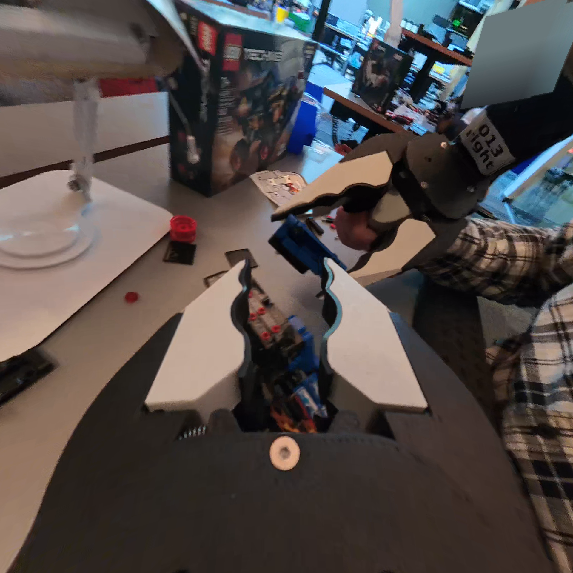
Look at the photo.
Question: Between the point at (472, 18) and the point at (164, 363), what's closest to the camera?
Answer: the point at (164, 363)

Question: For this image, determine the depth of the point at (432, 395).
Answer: 2.5 inches

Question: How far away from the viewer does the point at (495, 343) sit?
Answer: 13.1 inches

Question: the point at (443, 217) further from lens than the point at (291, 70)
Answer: no

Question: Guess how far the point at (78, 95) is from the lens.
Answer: 8.0 inches

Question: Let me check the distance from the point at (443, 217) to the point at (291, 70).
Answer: 14.1 inches

